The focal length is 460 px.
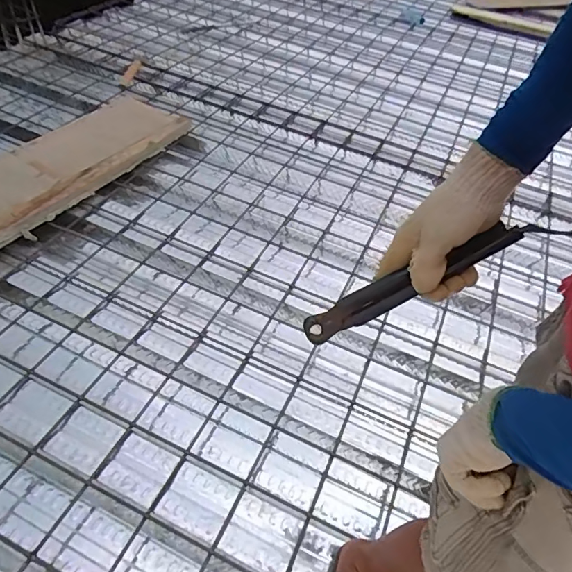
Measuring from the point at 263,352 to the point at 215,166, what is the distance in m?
0.88

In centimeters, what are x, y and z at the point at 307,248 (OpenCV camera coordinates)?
(7.3, -12.7, 156.8)

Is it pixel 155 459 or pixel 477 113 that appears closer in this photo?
pixel 155 459

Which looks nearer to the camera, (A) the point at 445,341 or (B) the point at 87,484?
(B) the point at 87,484

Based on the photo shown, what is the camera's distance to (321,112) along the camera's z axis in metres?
2.23

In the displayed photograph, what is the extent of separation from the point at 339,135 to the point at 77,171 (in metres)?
1.12

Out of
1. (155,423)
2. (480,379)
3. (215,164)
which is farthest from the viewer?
(215,164)

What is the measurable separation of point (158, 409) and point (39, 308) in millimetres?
478

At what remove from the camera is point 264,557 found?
2.985ft

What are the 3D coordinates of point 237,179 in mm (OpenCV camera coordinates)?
(-193, -421, 1806)

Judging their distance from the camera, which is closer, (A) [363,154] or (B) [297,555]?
(B) [297,555]

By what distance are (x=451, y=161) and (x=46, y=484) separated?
72.95 inches

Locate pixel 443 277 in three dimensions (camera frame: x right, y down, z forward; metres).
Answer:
(0.171, -0.009, 0.496)

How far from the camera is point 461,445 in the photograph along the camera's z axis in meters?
0.49

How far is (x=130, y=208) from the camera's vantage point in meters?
1.65

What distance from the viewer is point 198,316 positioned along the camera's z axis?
1.40m

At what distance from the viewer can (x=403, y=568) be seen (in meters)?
0.73

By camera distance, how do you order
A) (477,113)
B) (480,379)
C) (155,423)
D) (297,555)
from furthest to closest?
1. (477,113)
2. (480,379)
3. (155,423)
4. (297,555)

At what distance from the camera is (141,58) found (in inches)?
98.50

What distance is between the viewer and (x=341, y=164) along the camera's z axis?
6.320 ft

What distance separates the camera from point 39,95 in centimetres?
225.4

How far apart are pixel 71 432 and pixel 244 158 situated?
4.063 ft

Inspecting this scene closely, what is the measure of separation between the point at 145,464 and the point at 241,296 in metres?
0.56
